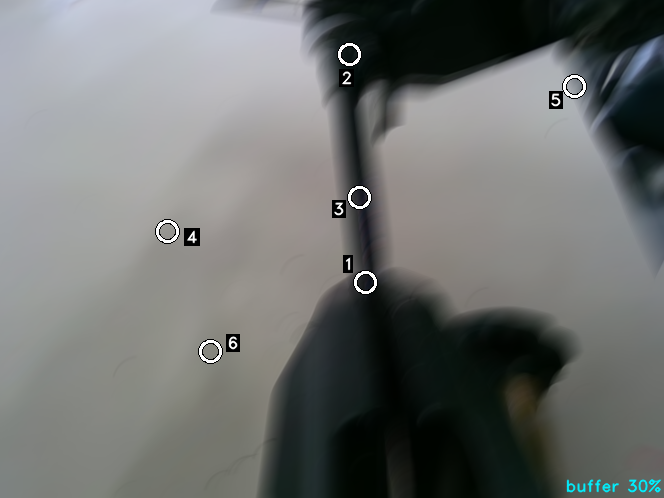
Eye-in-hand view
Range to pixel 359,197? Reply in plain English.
Pixel 359,197 sits about 0.104 m away.

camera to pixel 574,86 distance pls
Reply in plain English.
The depth is 0.366 m.

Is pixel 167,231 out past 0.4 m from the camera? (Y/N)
N

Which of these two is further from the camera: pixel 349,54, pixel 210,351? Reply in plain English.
Pixel 210,351, it's more distant.

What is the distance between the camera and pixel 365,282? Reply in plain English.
0.098 m or so.

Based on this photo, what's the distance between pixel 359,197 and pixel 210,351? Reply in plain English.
approx 0.097 m

